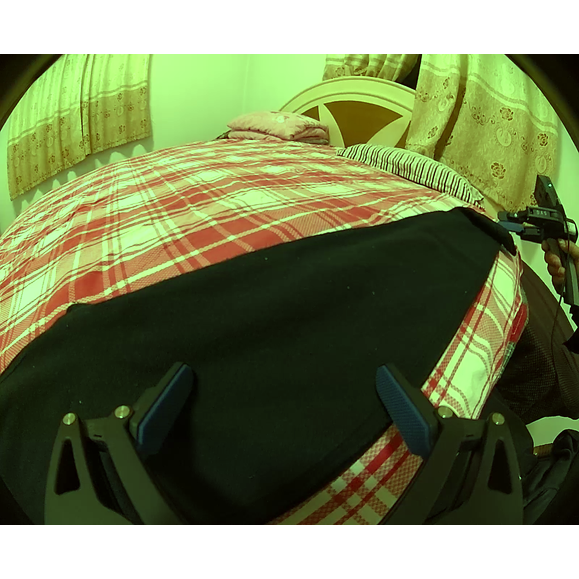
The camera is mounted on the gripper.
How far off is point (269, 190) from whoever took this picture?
309 millimeters.
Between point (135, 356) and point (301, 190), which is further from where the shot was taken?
Point (301, 190).
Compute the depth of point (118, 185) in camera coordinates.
364 millimeters.
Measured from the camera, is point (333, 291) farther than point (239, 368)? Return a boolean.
True
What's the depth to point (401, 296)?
155 millimeters.
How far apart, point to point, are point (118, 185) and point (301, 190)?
432 millimeters.
